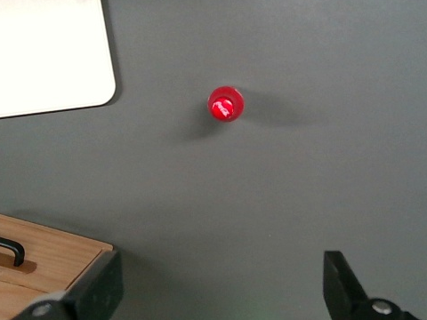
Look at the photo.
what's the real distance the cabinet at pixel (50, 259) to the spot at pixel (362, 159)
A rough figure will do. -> approx. 56cm
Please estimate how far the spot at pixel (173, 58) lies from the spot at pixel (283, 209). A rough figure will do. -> approx. 34cm
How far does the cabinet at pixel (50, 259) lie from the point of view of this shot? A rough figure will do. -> approx. 59cm
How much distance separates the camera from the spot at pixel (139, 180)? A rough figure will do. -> approx. 64cm
